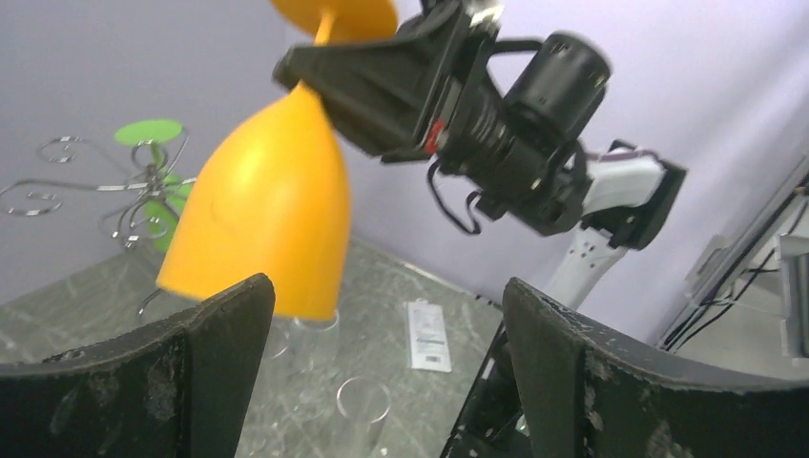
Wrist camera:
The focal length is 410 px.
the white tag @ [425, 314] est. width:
7.2 cm
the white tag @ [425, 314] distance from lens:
83.9 cm
